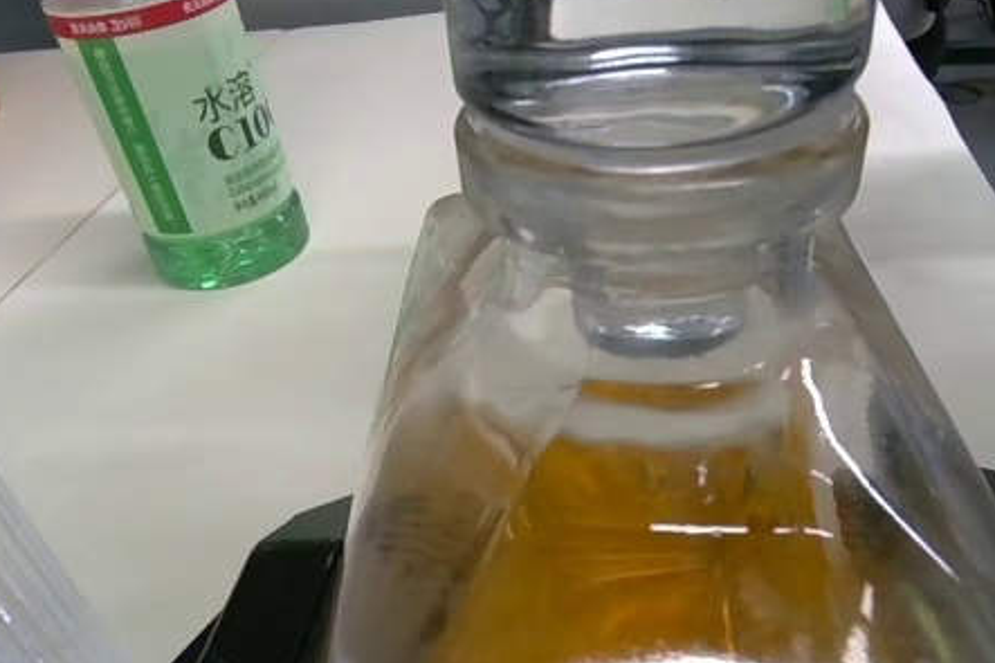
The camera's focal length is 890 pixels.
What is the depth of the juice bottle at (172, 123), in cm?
31.2
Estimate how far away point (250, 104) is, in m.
0.320
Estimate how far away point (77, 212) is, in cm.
41.2
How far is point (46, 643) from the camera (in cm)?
13.4
